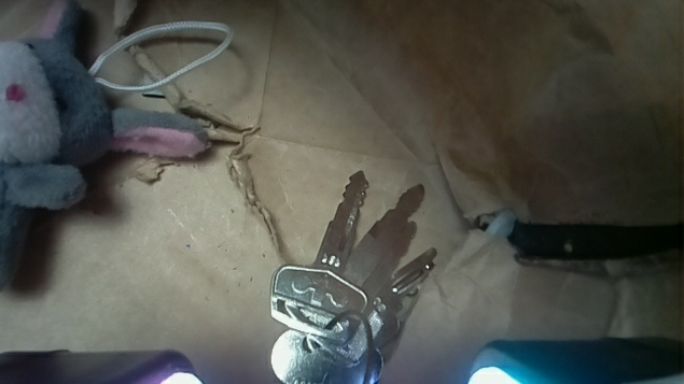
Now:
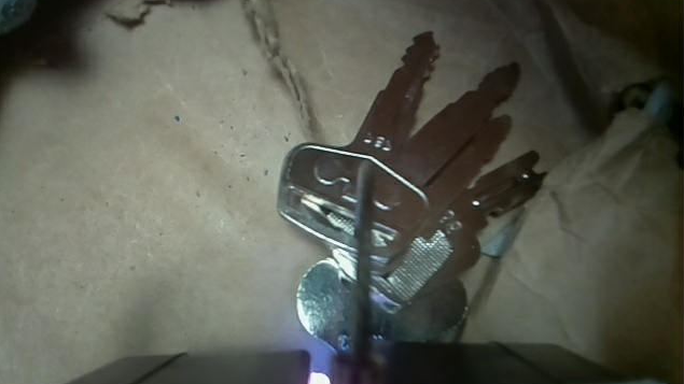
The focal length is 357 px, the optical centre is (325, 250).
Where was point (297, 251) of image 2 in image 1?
[275, 331]
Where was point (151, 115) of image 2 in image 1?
[170, 246]
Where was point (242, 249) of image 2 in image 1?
[238, 333]
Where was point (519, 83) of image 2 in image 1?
[422, 201]
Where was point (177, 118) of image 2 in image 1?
[188, 246]
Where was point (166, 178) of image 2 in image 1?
[184, 288]
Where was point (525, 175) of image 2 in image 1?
[427, 266]
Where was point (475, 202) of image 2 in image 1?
[394, 290]
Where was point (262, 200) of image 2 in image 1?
[249, 298]
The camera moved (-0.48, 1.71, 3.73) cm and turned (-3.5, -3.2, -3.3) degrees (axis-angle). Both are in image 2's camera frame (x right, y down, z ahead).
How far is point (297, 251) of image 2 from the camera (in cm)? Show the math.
In image 1: (275, 331)
Lens distortion: small
With the camera's turn undone = (275, 331) rotated by (3.5, 3.2, 3.3) degrees = (292, 306)
Shift in y = 306 - 251 = 55 px
Pixels from centre = 306 - 250 = 56 px
Depth = (focal length × move down - pixels from centre × move ahead) / shift = (357 × 1.71 - 56 × 3.73) / 55 = (610.47 - 208.88) / 55 = 401.59 / 55 = 7.3 cm
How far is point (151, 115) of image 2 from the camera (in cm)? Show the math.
In image 1: (170, 246)
Lens distortion: small
With the camera's turn undone = (170, 246) rotated by (3.5, 3.2, 3.3) degrees = (194, 216)
Shift in y = 216 - 115 = 101 px
Pixels from centre = 216 - 250 = -34 px
Depth = (focal length × move down - pixels from centre × move ahead) / shift = (357 × 1.71 - (-34) × 3.73) / 101 = (610.47 - (-126.82)) / 101 = 737.29 / 101 = 7.3 cm
